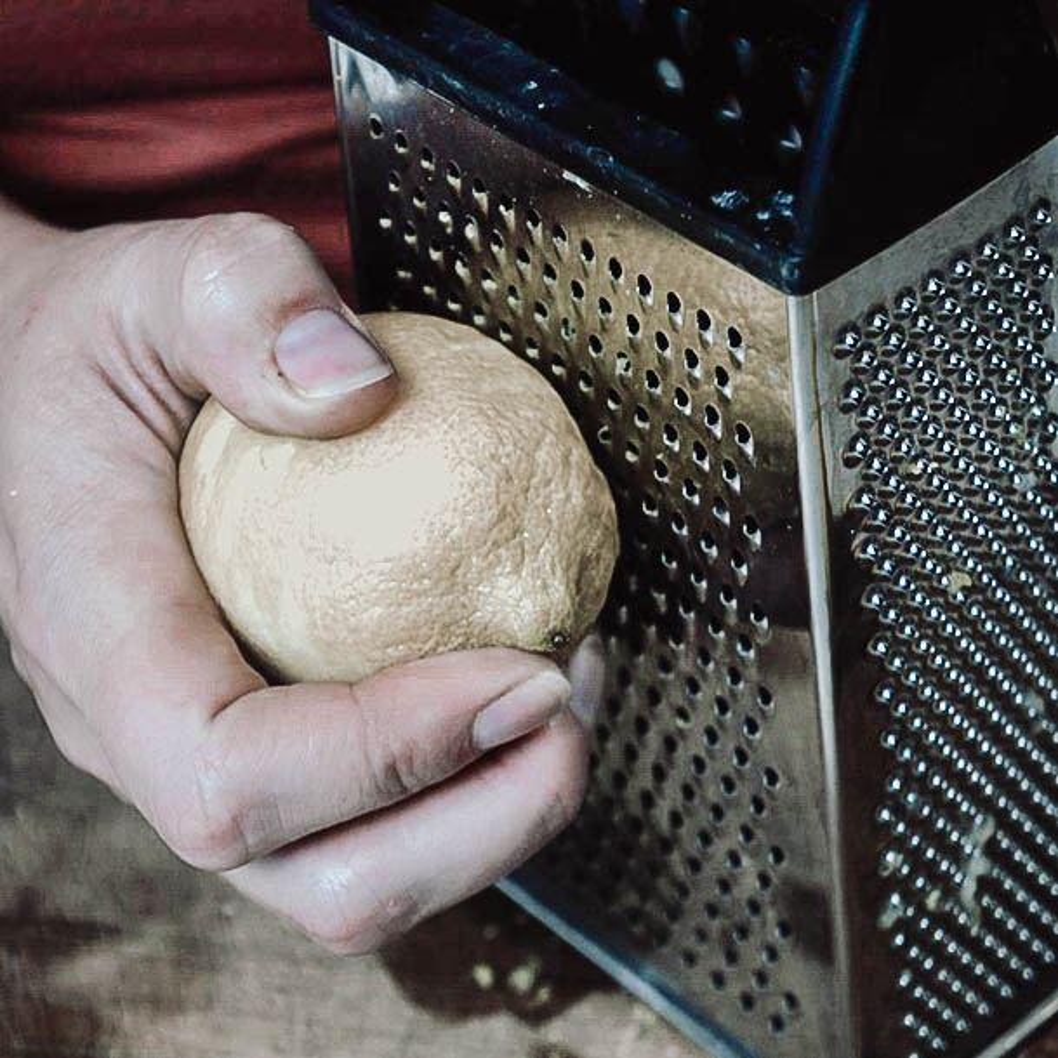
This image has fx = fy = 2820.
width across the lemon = 6.7 centimeters
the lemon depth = 44.6 centimeters
